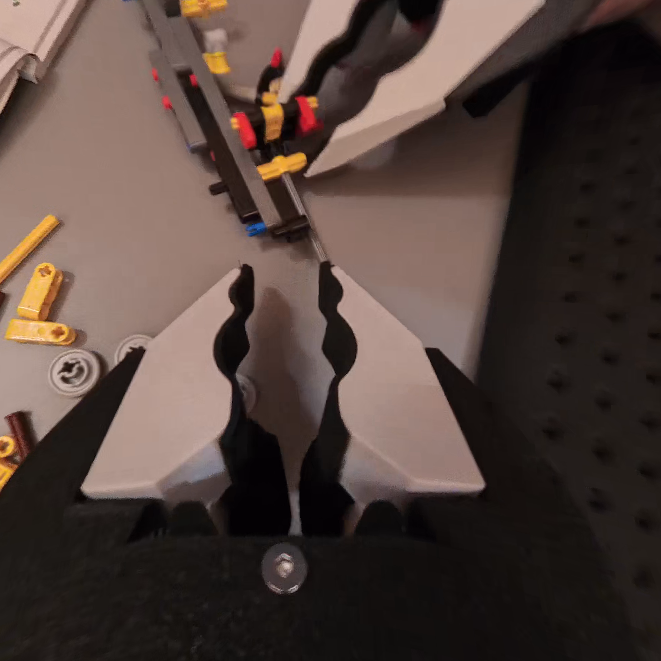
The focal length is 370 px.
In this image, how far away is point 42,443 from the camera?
6.5 centimetres

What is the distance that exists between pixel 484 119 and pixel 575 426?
0.18 meters

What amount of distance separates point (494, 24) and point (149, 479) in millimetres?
174

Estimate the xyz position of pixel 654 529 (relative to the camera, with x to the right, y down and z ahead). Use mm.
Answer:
(132, 82, 174)

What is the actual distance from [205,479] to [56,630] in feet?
0.09

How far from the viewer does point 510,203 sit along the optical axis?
0.694ft

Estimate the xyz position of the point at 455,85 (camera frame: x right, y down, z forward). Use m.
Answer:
(0.045, -0.092, 0.139)

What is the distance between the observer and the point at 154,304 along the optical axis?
151mm

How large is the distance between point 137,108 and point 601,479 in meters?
0.27

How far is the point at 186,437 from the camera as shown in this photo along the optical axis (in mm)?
70

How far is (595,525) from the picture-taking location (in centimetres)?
16.6

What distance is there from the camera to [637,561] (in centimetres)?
16.8

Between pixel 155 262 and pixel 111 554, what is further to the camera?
pixel 155 262

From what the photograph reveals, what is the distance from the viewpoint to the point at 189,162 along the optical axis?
0.551 feet

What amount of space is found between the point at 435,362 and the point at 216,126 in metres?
0.14

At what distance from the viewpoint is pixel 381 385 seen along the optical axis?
87 mm

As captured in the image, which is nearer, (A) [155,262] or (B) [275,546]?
(B) [275,546]

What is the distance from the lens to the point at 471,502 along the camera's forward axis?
6.7 centimetres

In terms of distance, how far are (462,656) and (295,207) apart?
6.15 inches

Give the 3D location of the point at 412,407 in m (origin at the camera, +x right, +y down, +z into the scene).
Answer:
(0.017, 0.016, 0.082)
